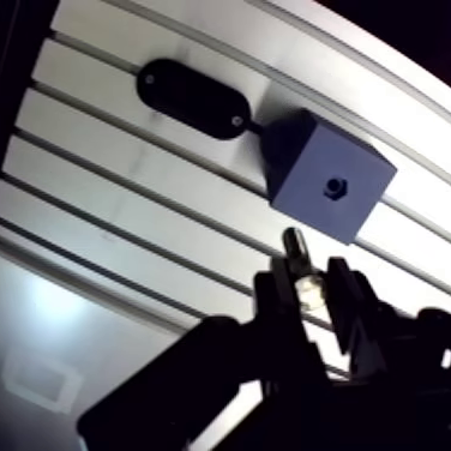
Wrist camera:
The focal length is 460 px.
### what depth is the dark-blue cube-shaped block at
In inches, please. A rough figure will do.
13 inches

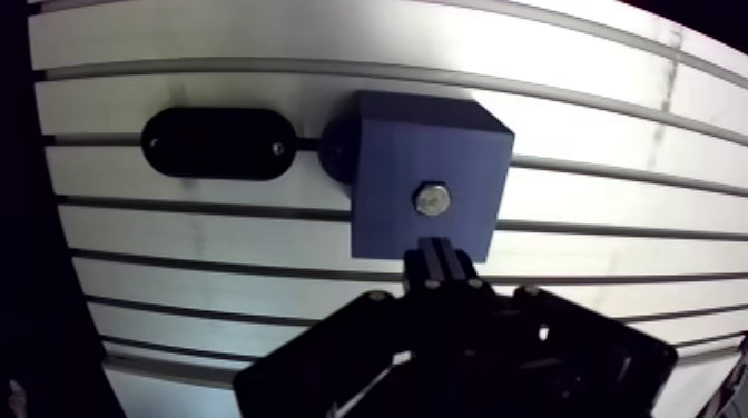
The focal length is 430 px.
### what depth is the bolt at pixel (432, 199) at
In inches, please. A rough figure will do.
8 inches

